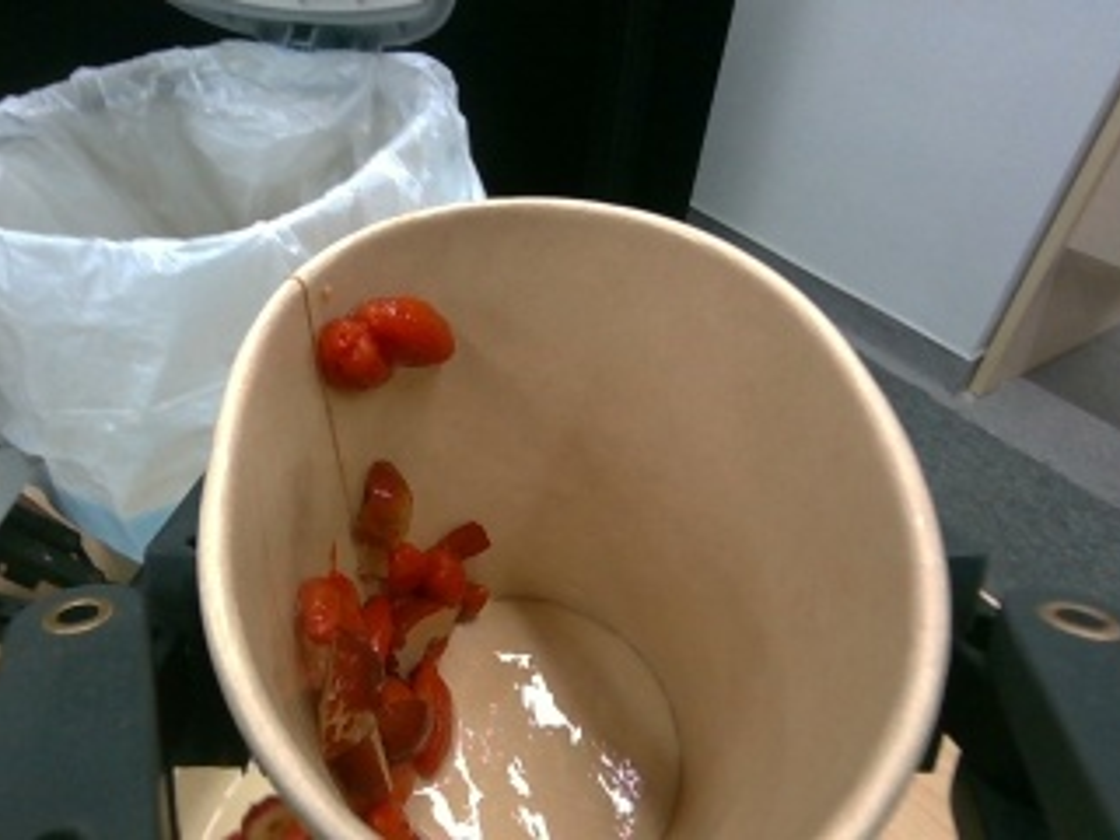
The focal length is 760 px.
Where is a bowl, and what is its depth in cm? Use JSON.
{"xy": [691, 670], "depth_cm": 13.2}
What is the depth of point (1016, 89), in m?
1.209
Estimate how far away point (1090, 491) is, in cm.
125.0
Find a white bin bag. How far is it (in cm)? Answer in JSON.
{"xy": [106, 218], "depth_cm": 37.6}
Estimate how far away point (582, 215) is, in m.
0.100
